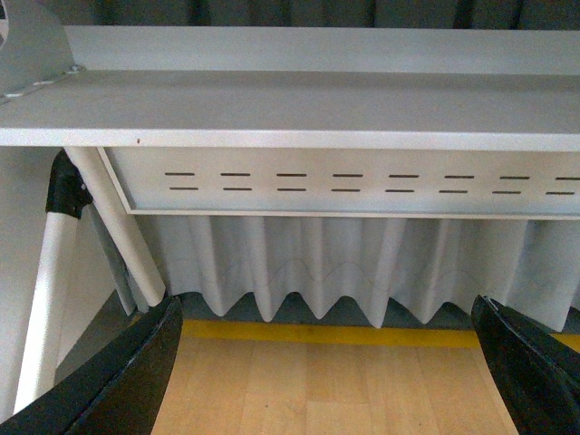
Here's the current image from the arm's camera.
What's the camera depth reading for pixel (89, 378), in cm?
6.8
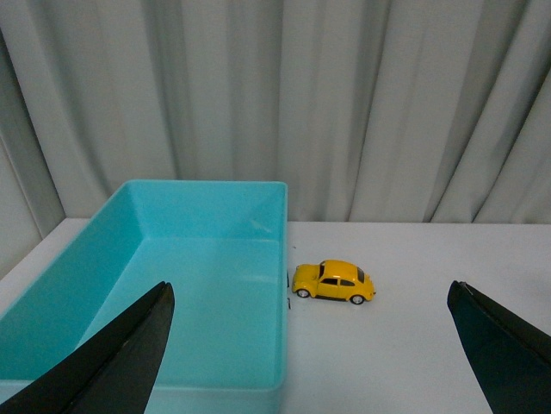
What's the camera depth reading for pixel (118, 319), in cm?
8.0
